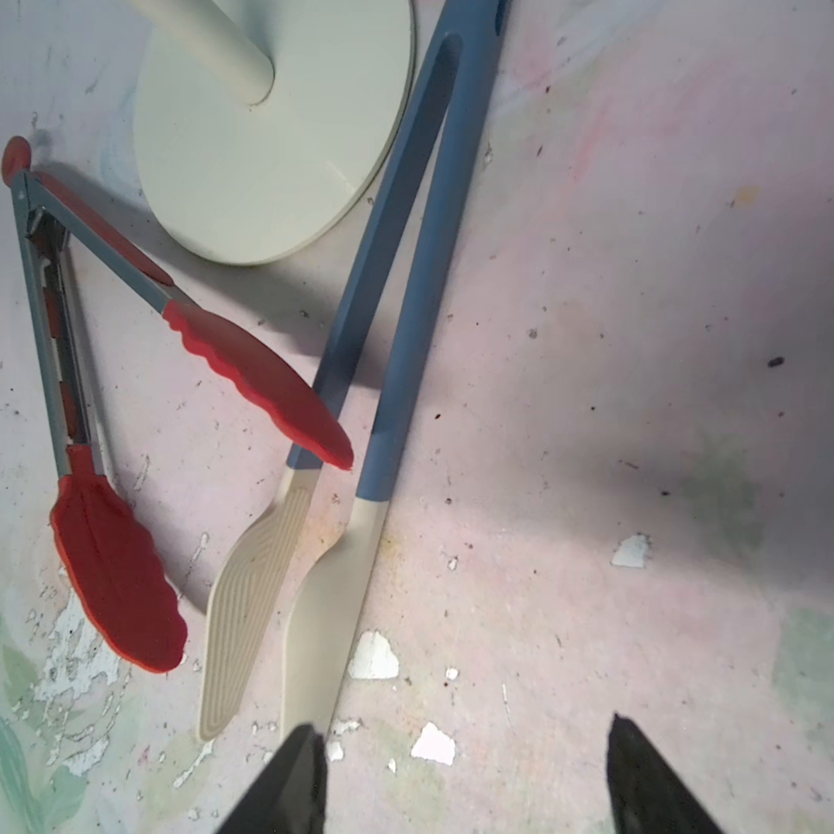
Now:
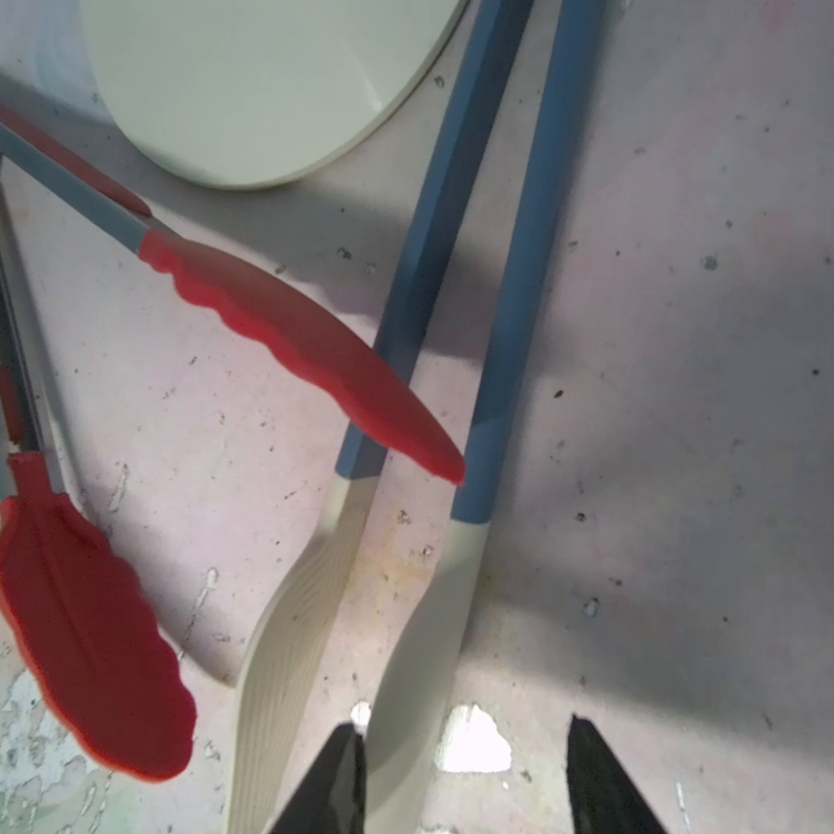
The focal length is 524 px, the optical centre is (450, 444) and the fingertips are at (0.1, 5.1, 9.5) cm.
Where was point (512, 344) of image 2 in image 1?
[403, 382]
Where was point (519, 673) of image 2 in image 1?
[406, 608]
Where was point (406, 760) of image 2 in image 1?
[329, 671]
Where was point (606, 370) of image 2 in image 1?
[467, 402]
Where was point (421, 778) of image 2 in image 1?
[339, 683]
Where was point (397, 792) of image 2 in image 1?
[322, 693]
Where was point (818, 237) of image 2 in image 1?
[596, 321]
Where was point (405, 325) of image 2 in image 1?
[336, 367]
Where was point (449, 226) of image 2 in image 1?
[371, 300]
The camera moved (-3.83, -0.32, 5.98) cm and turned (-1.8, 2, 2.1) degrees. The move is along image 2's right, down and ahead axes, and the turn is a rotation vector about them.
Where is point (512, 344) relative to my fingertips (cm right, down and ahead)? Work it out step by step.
In image 1: (403, 382)
Lens distortion: small
Corrected for the turn = (403, 382) rotated by (1.8, -2, -2.1) degrees = (382, 367)
Parallax in x = 382 − 512 = -130 px
Pixels from centre = 382 − 450 = -68 px
Depth = (focal length × move right − pixels from centre × move ahead) / parallax = (524 × (-3.83) − (-68) × 5.98) / (-130) = (-2006.92 − (-406.64)) / (-130) = -1600.28 / (-130) = 12.3 cm
Right of the camera ≈ 1.4 cm
Down from the camera ≈ -2.2 cm
From the fingertips = (right, down, depth) − fingertips = (1.4, -2.2, 12.3) − (0.1, 5.1, 9.5) = (1.3, -7.3, 2.8) cm
Between the fingers? no
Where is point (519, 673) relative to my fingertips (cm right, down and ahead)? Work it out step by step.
In image 1: (406, 608)
Lens distortion: small
Corrected for the turn = (406, 608) rotated by (1.8, -2, -2.1) degrees = (394, 592)
Parallax in x = 394 − 519 = -125 px
Pixels from centre = 394 − 450 = -56 px
Depth = (focal length × move right − pixels from centre × move ahead) / parallax = (524 × (-3.83) − (-56) × 5.98) / (-125) = (-2006.92 − (-334.88)) / (-125) = -1672.04 / (-125) = 13.4 cm
Right of the camera ≈ 1.7 cm
Down from the camera ≈ 5.5 cm
From the fingertips = (right, down, depth) − fingertips = (1.7, 5.5, 13.4) − (0.1, 5.1, 9.5) = (1.6, 0.4, 3.9) cm
Between the fingers? no
